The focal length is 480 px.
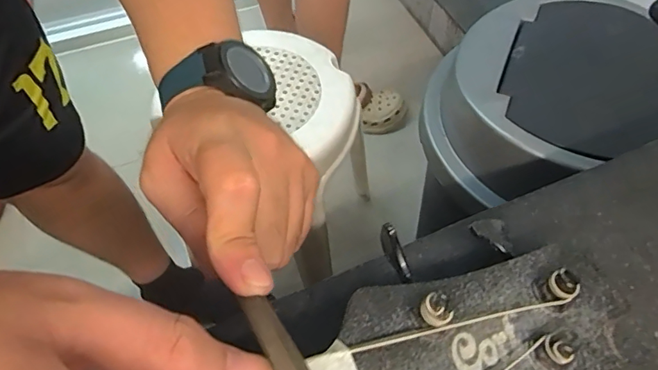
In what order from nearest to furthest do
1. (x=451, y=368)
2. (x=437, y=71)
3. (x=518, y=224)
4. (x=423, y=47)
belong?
(x=451, y=368) → (x=518, y=224) → (x=437, y=71) → (x=423, y=47)

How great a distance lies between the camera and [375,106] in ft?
4.157

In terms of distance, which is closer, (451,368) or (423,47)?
(451,368)

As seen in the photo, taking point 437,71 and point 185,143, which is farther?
point 437,71

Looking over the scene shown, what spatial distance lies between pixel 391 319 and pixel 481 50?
1.679 feet

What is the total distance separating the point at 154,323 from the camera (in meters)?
0.148

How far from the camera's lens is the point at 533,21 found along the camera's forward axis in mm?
631

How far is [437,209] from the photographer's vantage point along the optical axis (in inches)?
30.66

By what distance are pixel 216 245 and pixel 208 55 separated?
5.89 inches

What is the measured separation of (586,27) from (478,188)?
10.34 inches

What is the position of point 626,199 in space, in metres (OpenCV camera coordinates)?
(0.175, 0.008, 0.273)

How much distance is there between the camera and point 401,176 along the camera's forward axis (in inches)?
53.30

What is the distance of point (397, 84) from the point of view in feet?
5.326

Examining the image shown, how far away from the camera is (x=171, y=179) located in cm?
24.2

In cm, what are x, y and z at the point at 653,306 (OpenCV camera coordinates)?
(16.8, 6.3, 24.0)

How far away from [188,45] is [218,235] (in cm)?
15.9

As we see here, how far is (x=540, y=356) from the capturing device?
0.609 ft

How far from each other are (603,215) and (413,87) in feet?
4.422

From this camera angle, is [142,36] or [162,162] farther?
[142,36]

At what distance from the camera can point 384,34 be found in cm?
165.6

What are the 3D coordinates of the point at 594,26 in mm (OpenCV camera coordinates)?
(347, -207, 606)

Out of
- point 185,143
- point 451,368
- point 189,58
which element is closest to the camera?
point 451,368
